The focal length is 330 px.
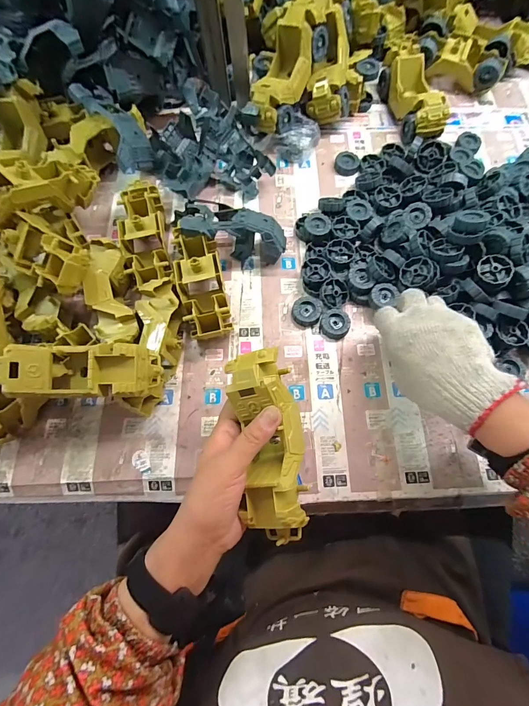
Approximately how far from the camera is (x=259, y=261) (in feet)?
1.592

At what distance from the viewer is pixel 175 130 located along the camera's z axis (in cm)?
53.8

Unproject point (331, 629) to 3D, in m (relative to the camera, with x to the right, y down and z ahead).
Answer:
(0.060, 0.246, 0.282)

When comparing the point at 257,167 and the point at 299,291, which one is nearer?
the point at 299,291

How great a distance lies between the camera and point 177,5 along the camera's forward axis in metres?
0.482

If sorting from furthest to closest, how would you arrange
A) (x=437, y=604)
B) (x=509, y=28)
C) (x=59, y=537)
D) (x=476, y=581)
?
1. (x=59, y=537)
2. (x=509, y=28)
3. (x=476, y=581)
4. (x=437, y=604)

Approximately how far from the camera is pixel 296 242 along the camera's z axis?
49.7 centimetres

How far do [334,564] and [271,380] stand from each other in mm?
263

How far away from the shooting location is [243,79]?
51.9 cm

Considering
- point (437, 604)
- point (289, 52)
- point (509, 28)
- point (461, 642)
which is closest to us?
point (461, 642)

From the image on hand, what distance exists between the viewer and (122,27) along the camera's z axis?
0.536 metres

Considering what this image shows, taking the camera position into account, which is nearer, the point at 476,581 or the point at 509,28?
the point at 476,581

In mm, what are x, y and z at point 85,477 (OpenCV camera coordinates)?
(-208, 147, 392)

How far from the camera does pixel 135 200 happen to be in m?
0.491

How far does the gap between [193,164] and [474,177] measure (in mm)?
413

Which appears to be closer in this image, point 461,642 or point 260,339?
point 461,642

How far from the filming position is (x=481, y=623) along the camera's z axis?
37.2cm

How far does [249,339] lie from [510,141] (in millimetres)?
560

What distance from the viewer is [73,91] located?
0.503 metres

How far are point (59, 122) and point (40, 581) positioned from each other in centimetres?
119.0

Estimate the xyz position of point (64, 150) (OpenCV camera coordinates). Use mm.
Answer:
(-282, -286, 501)

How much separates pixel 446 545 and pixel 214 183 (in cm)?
60.8

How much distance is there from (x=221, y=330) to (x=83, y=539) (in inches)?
40.90
